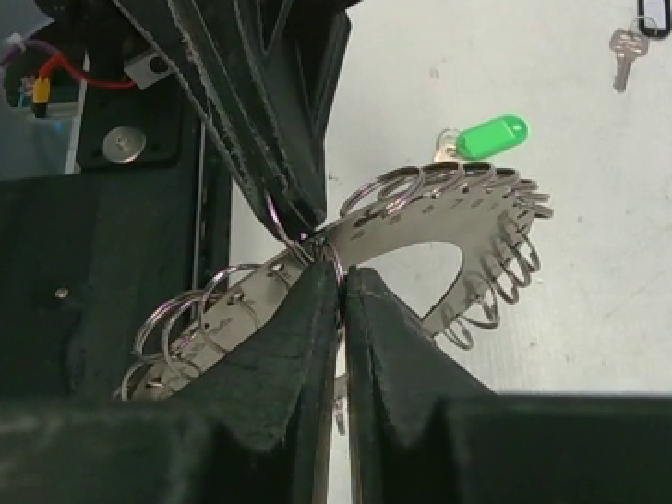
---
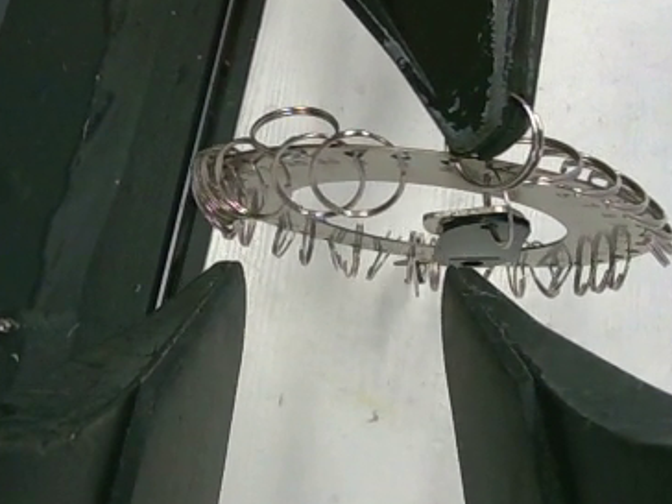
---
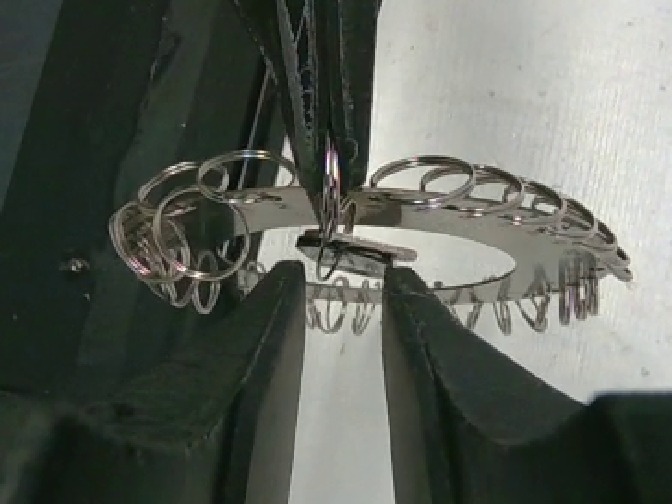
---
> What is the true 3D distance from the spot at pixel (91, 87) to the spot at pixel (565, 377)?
~31.2 cm
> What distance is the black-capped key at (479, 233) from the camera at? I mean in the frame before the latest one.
~16.9 cm
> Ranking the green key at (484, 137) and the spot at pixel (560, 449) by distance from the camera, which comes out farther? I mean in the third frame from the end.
The green key at (484, 137)
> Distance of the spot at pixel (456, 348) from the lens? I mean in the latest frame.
~10.0 cm
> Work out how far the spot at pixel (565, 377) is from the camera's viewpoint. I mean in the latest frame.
~36.4 cm
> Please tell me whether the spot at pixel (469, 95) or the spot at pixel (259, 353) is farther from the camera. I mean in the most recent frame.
The spot at pixel (469, 95)
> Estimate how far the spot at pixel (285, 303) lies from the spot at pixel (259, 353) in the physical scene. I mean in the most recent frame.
~2.4 cm
